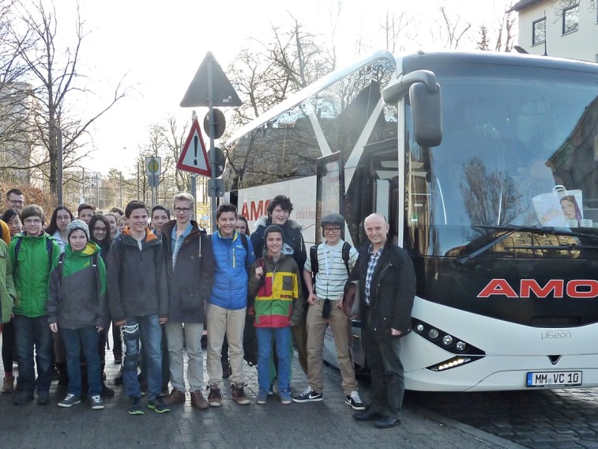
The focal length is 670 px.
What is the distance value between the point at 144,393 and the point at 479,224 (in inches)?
139

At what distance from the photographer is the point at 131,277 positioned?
5.79m

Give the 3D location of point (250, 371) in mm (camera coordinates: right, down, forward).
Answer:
(-545, 1662, 7566)

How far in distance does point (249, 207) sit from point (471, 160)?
6488 mm

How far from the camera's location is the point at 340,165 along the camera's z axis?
7314 mm

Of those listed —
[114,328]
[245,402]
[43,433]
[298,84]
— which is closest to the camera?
[43,433]

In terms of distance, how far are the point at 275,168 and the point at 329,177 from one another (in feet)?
8.04

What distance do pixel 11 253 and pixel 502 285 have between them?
428 centimetres

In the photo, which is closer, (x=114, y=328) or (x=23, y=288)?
(x=23, y=288)

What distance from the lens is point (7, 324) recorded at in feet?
21.0

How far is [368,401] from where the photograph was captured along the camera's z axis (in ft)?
19.0

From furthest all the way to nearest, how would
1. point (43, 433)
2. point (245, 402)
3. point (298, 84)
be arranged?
point (298, 84) > point (245, 402) > point (43, 433)

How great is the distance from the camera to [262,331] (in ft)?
20.5

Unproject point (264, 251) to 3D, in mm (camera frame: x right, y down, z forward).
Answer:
(-329, 257, 6336)

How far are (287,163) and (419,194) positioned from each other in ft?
13.6

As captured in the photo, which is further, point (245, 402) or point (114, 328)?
point (114, 328)

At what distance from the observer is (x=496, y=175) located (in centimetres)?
547

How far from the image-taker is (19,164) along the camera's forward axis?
18409mm

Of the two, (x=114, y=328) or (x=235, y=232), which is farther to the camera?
(x=114, y=328)

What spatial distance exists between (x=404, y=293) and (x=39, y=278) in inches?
128

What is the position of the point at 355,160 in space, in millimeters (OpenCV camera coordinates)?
(567, -646, 6854)

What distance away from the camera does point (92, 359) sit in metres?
6.02

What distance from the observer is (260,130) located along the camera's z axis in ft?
37.6
